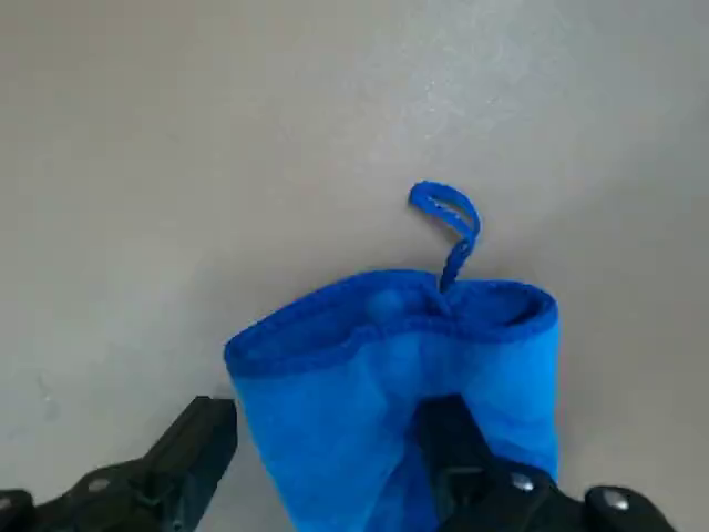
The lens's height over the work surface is 0.160 meters.
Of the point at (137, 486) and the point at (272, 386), the point at (272, 386) is lower.
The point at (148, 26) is 0.000 meters above the work surface.
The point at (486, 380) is 0.035 meters above the work surface.
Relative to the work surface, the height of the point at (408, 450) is 0.033 meters.
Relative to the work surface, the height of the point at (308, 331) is 0.021 meters.
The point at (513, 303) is 0.017 meters above the work surface.
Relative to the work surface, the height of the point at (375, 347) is 0.033 meters.
